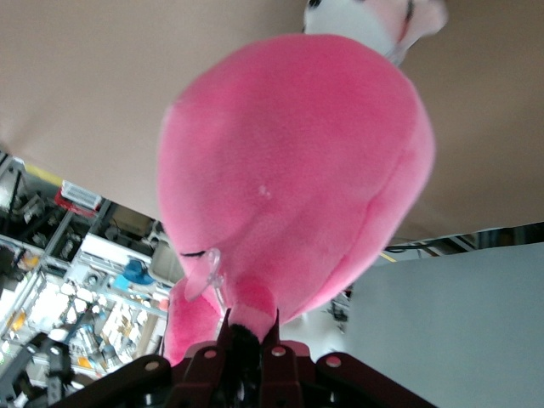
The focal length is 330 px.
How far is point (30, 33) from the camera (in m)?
0.622
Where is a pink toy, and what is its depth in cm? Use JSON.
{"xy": [295, 153], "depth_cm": 14.0}
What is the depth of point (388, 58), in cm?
31.2
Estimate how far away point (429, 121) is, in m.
0.563
